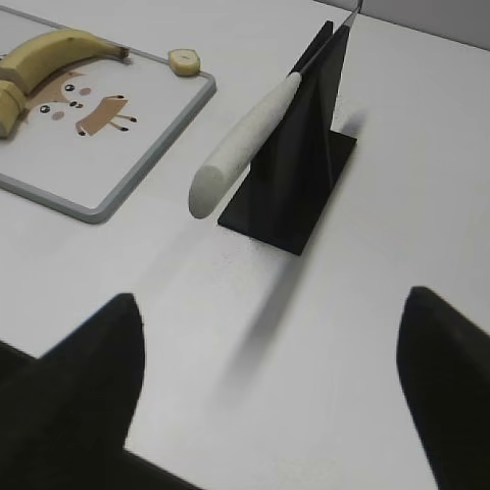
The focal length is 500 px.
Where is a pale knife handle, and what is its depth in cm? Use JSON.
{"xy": [227, 162], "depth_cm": 27.8}
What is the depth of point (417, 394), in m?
0.107
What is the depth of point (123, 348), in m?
0.100
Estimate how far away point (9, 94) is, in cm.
46.3
